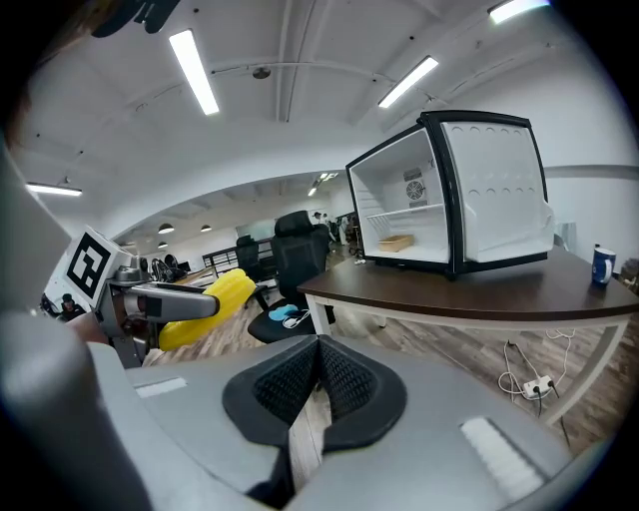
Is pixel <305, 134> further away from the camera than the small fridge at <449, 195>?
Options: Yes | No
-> Yes
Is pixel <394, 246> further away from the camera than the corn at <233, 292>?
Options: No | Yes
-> Yes
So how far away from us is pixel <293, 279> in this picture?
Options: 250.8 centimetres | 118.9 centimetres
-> 118.9 centimetres
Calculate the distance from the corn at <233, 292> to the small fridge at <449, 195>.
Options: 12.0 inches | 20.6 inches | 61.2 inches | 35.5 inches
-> 20.6 inches
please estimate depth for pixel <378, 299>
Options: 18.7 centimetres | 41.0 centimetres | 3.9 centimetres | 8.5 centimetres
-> 41.0 centimetres
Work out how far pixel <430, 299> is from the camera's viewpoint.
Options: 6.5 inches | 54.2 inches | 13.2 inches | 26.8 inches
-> 13.2 inches
